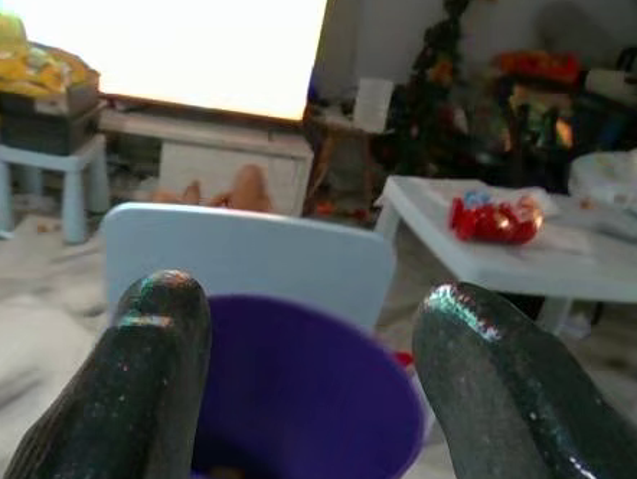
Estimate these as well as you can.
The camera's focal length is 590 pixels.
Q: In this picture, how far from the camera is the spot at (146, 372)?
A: approx. 6.5 cm
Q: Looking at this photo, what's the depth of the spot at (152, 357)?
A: approx. 6.8 cm
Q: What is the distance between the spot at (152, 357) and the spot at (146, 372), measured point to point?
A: approx. 0.3 cm
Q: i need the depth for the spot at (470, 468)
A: approx. 7.8 cm
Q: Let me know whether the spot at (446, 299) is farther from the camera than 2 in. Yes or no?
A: yes
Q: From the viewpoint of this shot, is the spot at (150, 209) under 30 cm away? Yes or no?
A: no
